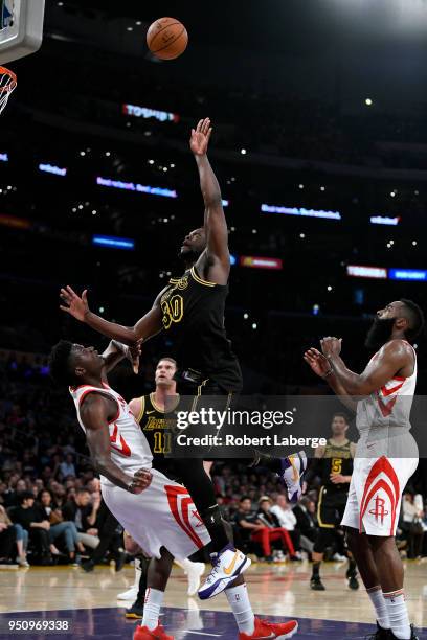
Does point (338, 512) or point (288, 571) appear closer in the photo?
point (338, 512)

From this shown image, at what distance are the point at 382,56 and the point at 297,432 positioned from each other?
24840 mm

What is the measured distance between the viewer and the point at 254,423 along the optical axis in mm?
9109

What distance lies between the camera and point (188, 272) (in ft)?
21.7

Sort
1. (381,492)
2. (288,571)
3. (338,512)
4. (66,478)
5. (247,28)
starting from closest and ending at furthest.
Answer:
(381,492), (338,512), (288,571), (66,478), (247,28)

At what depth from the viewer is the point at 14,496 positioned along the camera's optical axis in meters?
14.9

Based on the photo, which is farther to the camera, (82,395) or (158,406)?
(158,406)

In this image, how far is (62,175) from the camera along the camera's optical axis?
112 ft

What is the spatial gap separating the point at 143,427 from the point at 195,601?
3.04m

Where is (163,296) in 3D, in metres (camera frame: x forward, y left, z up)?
(6.69, 0.39, 0.18)

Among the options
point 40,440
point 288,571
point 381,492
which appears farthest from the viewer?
point 40,440

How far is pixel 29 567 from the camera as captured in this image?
14.2m

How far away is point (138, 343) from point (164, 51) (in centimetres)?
287

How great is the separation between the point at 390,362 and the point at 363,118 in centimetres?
3428

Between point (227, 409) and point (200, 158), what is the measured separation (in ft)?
6.12

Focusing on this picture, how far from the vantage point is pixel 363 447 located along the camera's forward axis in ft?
21.4

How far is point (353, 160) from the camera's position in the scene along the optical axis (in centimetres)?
3756

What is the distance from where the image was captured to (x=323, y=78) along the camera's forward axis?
40.3 meters

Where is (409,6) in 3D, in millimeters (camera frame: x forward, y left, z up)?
(31219, -7127, 11383)

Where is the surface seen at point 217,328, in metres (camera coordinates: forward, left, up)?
(6.40, -0.03, -0.07)

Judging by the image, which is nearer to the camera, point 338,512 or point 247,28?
point 338,512

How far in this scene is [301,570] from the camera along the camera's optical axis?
15750mm

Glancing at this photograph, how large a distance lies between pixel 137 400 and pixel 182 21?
2896 cm
